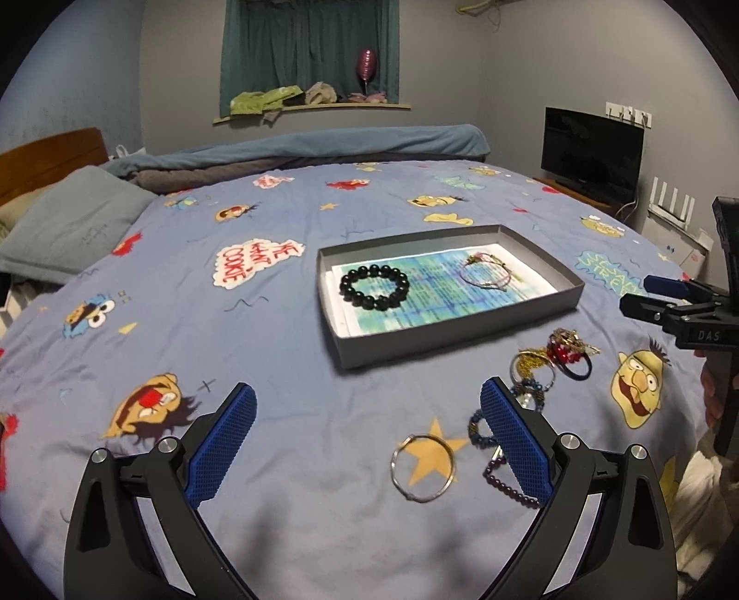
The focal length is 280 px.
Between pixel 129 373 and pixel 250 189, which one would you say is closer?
pixel 129 373

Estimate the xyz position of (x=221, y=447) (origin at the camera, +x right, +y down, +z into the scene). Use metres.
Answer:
(-0.047, 0.046, 0.074)

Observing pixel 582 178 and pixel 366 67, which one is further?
pixel 366 67

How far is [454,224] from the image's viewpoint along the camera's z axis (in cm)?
49.4

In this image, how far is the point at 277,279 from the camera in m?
0.368

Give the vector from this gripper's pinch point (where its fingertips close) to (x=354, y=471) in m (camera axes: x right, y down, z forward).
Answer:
(-0.010, 0.076, 0.036)

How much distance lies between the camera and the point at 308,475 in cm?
16.2

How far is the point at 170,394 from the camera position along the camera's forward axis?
0.698 feet

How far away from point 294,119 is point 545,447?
2.422 m

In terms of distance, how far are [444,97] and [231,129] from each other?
1828 mm

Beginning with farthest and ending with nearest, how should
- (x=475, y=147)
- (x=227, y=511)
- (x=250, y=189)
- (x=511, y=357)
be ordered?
(x=475, y=147)
(x=250, y=189)
(x=511, y=357)
(x=227, y=511)

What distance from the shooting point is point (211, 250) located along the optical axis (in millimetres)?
455

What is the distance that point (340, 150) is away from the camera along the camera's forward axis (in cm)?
108.0

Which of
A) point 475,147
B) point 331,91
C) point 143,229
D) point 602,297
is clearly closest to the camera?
point 602,297

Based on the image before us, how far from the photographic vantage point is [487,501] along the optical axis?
0.482ft

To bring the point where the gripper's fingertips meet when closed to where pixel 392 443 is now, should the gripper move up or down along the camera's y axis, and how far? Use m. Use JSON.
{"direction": "down", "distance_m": 0.063}

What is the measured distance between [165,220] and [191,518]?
82.3 centimetres

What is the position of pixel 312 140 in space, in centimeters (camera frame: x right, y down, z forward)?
(-24.3, -70.2, 104.8)

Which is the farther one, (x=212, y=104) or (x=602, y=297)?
(x=212, y=104)

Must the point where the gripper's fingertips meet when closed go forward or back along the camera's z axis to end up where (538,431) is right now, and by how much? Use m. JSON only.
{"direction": "back", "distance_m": 0.061}

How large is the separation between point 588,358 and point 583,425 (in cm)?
7.5

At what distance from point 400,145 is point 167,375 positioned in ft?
4.023

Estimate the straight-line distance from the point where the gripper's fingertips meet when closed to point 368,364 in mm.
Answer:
116

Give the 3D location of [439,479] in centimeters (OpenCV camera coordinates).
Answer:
(4.8, 11.9, 16.3)

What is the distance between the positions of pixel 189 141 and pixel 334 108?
1200 millimetres

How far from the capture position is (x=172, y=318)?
0.986 feet

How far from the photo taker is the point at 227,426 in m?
0.080
